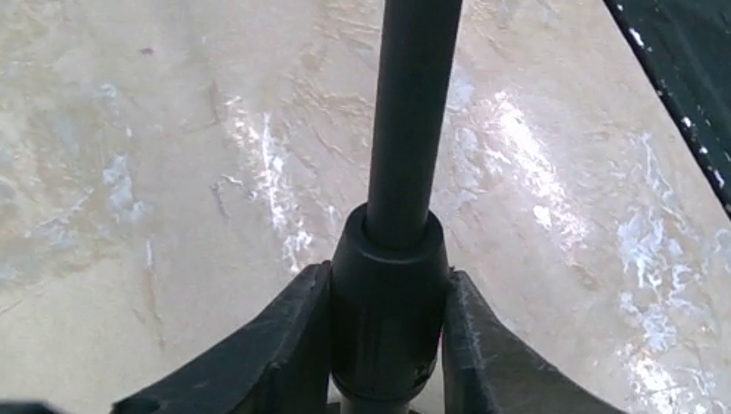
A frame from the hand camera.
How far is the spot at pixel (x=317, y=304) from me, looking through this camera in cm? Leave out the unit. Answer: 12.2
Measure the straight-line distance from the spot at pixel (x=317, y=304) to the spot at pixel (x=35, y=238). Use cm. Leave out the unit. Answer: 20.2
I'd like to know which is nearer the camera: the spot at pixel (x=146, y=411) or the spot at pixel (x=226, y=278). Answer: spot at pixel (x=146, y=411)
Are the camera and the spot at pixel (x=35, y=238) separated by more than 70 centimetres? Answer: Nope.
